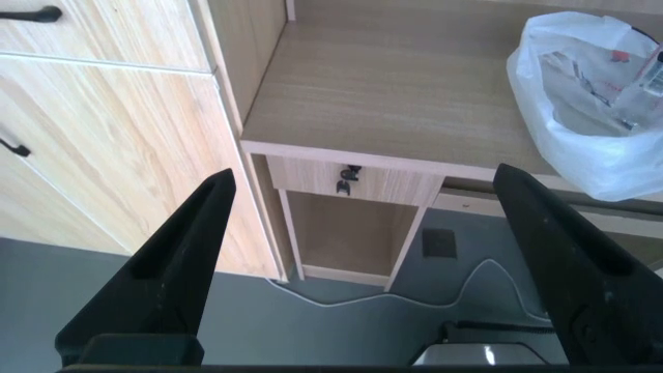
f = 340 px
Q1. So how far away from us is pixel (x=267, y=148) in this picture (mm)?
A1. Approximately 509 mm.

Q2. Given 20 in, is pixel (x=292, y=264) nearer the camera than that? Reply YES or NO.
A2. NO

